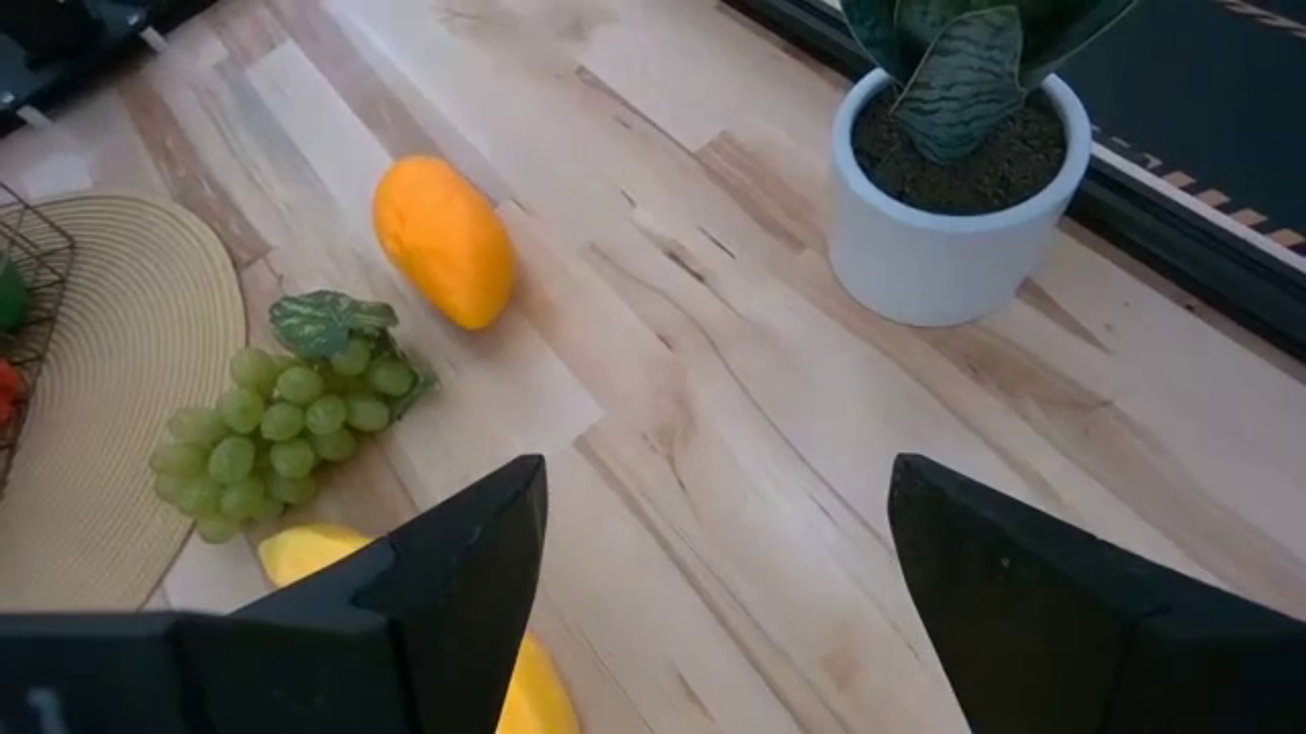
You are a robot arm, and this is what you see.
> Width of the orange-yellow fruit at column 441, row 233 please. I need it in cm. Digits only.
5.2
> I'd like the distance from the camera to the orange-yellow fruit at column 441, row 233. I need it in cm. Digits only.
31.6
